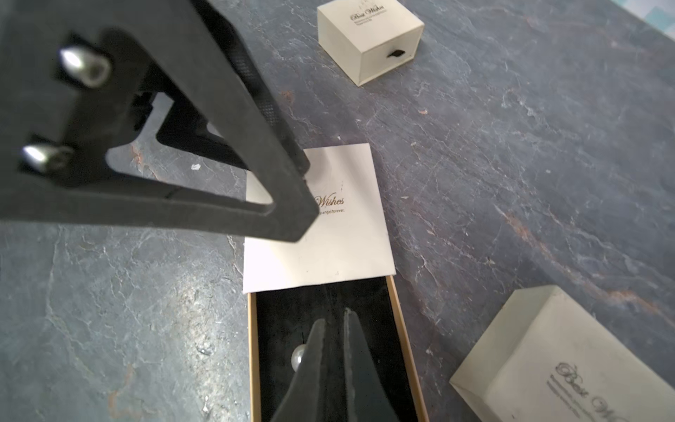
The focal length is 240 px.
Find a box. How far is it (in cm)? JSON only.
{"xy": [369, 32], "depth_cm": 22.7}
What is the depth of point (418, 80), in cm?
25.4
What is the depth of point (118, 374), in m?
0.152
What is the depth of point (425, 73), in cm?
25.8
